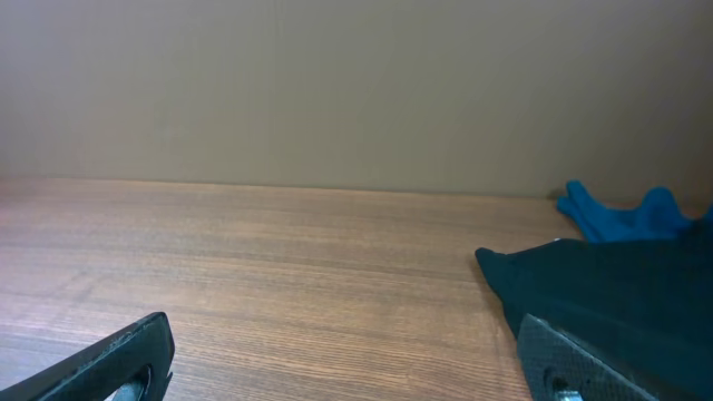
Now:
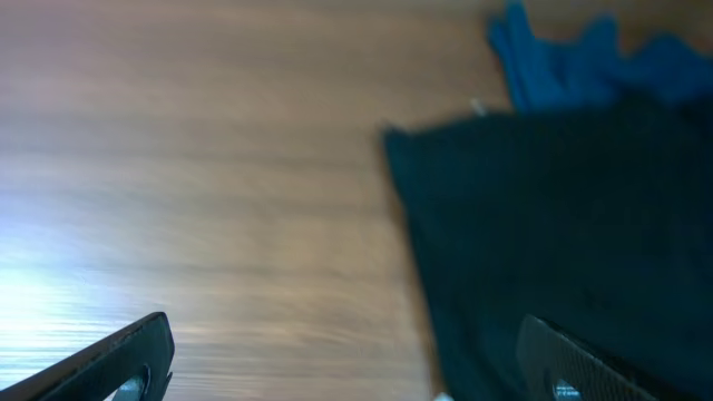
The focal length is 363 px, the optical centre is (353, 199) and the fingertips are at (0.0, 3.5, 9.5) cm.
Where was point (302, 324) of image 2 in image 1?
[417, 378]
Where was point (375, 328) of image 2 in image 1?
[484, 388]
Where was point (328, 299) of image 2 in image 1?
[440, 362]
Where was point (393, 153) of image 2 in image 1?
[486, 264]
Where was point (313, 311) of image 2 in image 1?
[427, 370]
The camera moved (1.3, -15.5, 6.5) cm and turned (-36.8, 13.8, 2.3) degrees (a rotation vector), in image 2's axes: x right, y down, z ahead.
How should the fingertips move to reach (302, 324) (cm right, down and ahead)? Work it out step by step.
In image 1: (417, 378)
Lens distortion: small
Corrected for the turn = (417, 378) rotated by (36.8, -13.8, -2.3) degrees = (326, 129)
Shift in y = 129 - 324 = -195 px
Pixels from centre = 129 - 199 = -70 px
Depth = (focal length · move down - pixels from centre · move ahead) / shift = (363 · (-15.5) - (-70) · 6.5) / (-195) = (-5626.5 - (-455)) / (-195) = -5171.5 / (-195) = 26.5 cm
Right of the camera = (x - centre x) · depth / focal length = (302 - 353) · 26.5 / 363 = -3.7 cm
Down from the camera = (y - centre y) · depth / focal length = (324 - 199) · 26.5 / 363 = 9.1 cm
Offset = (right, down, depth) - fingertips = (-3.7, 9.1, 26.5) - (0.0, 3.5, 9.5) = (-3.7, 5.6, 17.0) cm
Between the fingers? no
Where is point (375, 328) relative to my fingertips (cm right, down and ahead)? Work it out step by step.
In image 1: (484, 388)
Lens distortion: small
Corrected for the turn = (484, 388) rotated by (36.8, -13.8, -2.3) degrees = (383, 133)
Shift in y = 133 - 328 = -195 px
Pixels from centre = 133 - 199 = -66 px
Depth = (focal length · move down - pixels from centre · move ahead) / shift = (363 · (-15.5) - (-66) · 6.5) / (-195) = (-5626.5 - (-429)) / (-195) = -5197.5 / (-195) = 26.7 cm
Right of the camera = (x - centre x) · depth / focal length = (375 - 353) · 26.7 / 363 = 1.6 cm
Down from the camera = (y - centre y) · depth / focal length = (328 - 199) · 26.7 / 363 = 9.5 cm
Offset = (right, down, depth) - fingertips = (1.6, 9.5, 26.7) - (0.0, 3.5, 9.5) = (1.6, 6.0, 17.2) cm
Between the fingers? no
